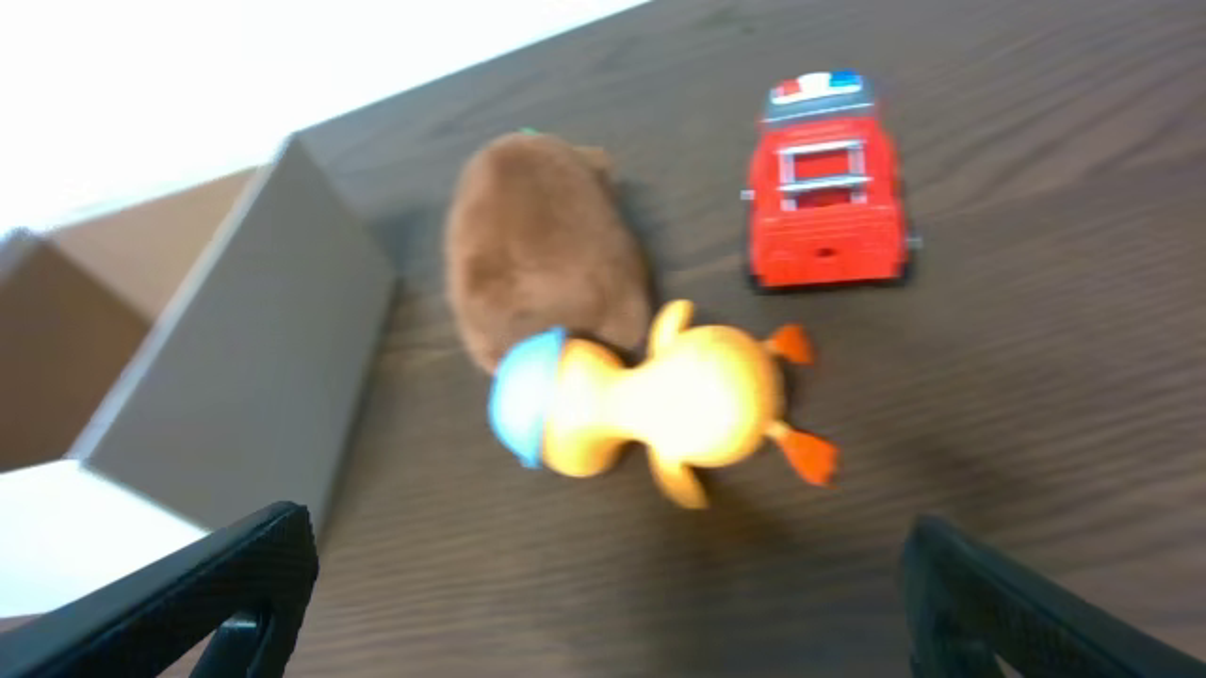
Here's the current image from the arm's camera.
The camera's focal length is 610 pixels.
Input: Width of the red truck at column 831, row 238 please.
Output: 5.5cm
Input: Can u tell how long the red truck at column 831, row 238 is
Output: 8.2cm
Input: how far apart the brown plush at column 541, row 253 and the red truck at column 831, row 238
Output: 11.1cm
